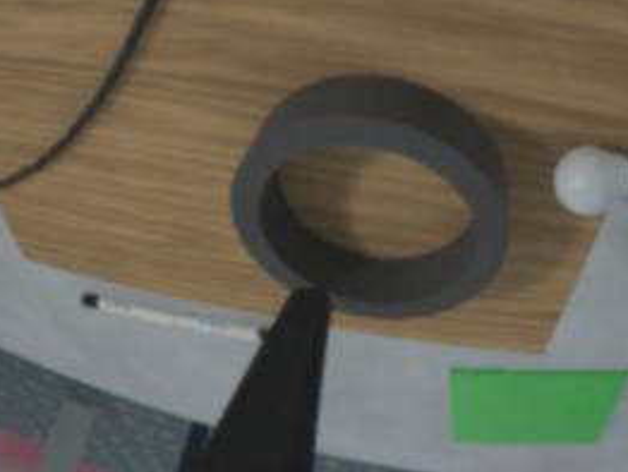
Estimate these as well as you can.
1. Let me know the depth of the bulb at (x=605, y=178). Measure in millimetres.
152 millimetres
2. quick q: the tile at (x=533, y=406) farther from cam than point (x=540, y=324)?
Yes
3. the depth at the pen at (x=176, y=317)? Measure in millimetres.
302 millimetres
4. How far away does point (x=188, y=334) sit from the point where this was shot? Measure in millimetres.
324 millimetres
